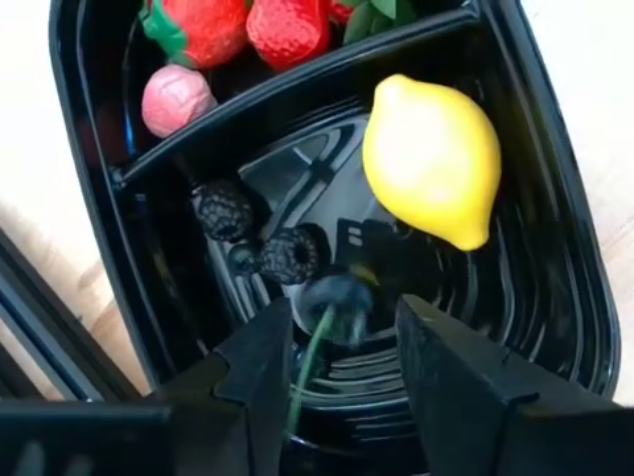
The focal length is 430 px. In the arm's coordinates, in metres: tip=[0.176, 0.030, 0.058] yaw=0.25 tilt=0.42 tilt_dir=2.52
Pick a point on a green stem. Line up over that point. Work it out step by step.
Green stem: pixel (312, 349)
Where the gripper would land: (366, 285)
Gap right in the image ≈ -0.023 m
Gap up in the image ≈ -0.028 m
Image right, in the arm's axes = (cos(yaw), sin(yaw)) = (cos(0.25), sin(0.25)) = (0.969, 0.247)
Image up, in the arm's axes = (-sin(yaw), cos(yaw)) = (-0.247, 0.969)
Move = gap right * image right + gap up * image up = -0.023 * (0.969, 0.247) + (-0.028) * (-0.247, 0.969) = (-0.015, -0.033) m
Goal = tip + move = (0.176, 0.030) + (-0.015, -0.033) = (0.161, -0.003) m
Distance to move = sqrt((-0.015)^2 + (-0.033)^2) = 0.036 m
Lined up to begin with (within 0.02 m)? 0.036 >= 0.02, so no
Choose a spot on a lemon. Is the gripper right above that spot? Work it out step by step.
Lemon: pixel (433, 158)
Where the gripper would land: (366, 285)
Gap right in the image ≈ 0.025 m
Gap up in the image ≈ 0.045 m
Image right, in the arm's axes = (cos(yaw), sin(yaw)) = (cos(0.25), sin(0.25)) = (0.969, 0.247)
Image up, in the arm's axes = (-sin(yaw), cos(yaw)) = (-0.247, 0.969)
Move = gap right * image right + gap up * image up = 0.025 * (0.969, 0.247) + 0.045 * (-0.247, 0.969) = (0.013, 0.050) m
Goal = tip + move = (0.176, 0.030) + (0.013, 0.050) = (0.189, 0.080) m
Distance to move = sqrt(0.013^2 + 0.050^2) = 0.052 m
Lined up (within 0.02 m)? 0.052 >= 0.02, so no
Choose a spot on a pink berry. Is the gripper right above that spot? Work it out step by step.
Pink berry: pixel (176, 98)
Where the gripper would land: (366, 285)
Gap right in the image ≈ -0.074 m
Gap up in the image ≈ 0.077 m
Image right, in the arm's axes = (cos(yaw), sin(yaw)) = (cos(0.25), sin(0.25)) = (0.969, 0.247)
Image up, in the arm's axes = (-sin(yaw), cos(yaw)) = (-0.247, 0.969)
Move = gap right * image right + gap up * image up = -0.074 * (0.969, 0.247) + 0.077 * (-0.247, 0.969) = (-0.091, 0.056) m
Goal = tip + move = (0.176, 0.030) + (-0.091, 0.056) = (0.085, 0.086) m
Distance to move = sqrt((-0.091)^2 + 0.056^2) = 0.107 m
Lined up (within 0.02 m)? 0.107 >= 0.02, so no
